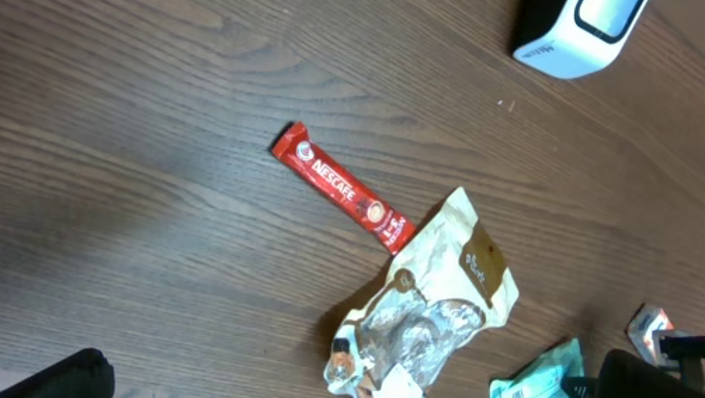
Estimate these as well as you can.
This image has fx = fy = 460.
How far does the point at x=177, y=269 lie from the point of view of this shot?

0.342 meters

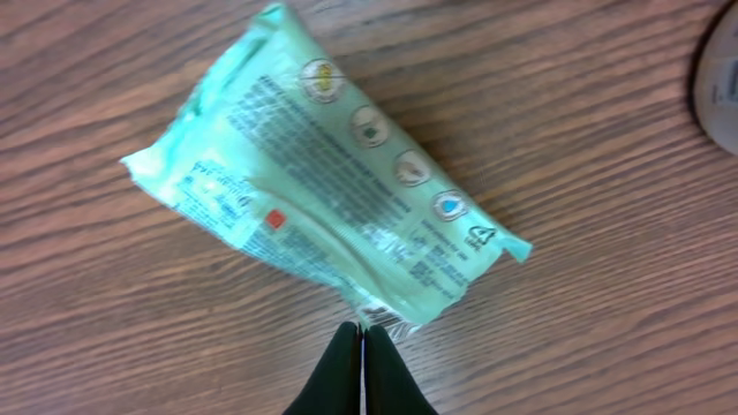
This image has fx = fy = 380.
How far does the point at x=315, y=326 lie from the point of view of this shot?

0.166 meters

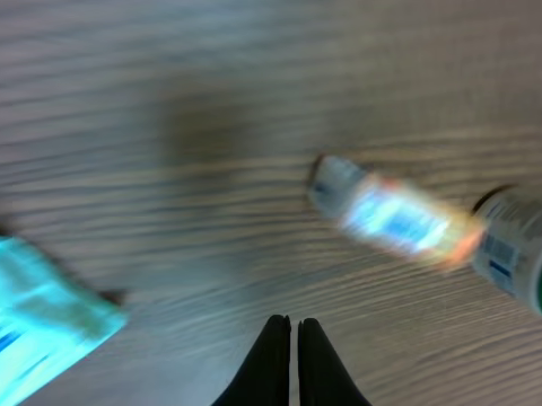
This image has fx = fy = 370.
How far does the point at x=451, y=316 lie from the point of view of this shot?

0.262 meters

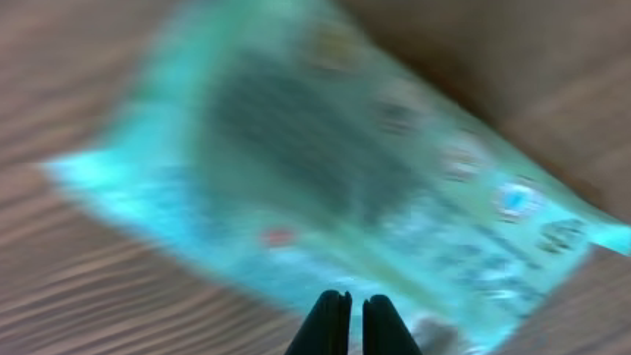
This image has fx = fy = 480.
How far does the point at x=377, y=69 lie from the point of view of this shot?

0.117 meters

